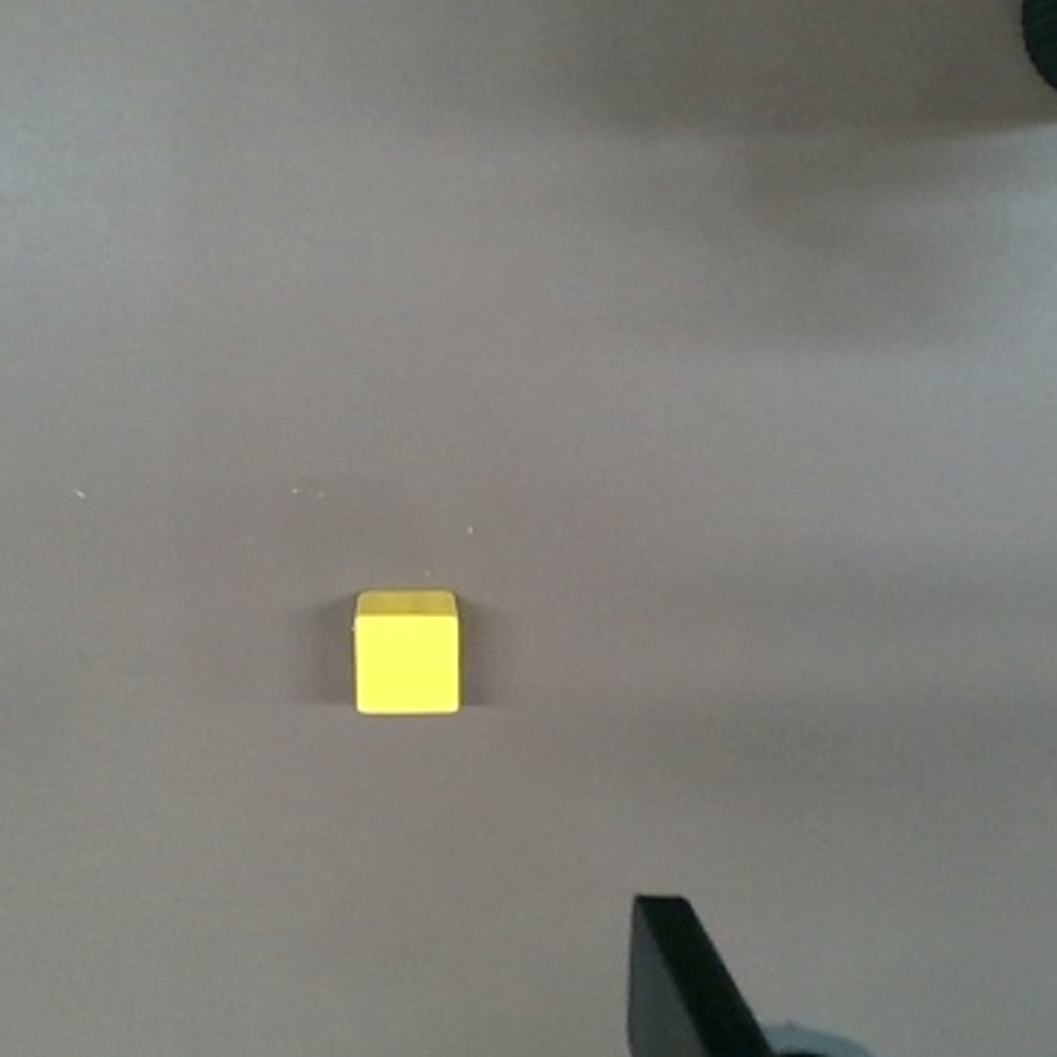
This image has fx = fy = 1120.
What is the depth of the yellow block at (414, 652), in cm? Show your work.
Actual span ≈ 5.2 cm
Endpoints: (352, 652), (462, 652)
Span in pixels = 462 - 352 = 110 px
Distance = focal length × actual span / span in pixels = 1120 × 5.2 / 110 = 52.9 cm
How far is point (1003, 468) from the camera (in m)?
0.559
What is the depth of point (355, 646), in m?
0.530
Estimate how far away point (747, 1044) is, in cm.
11.5
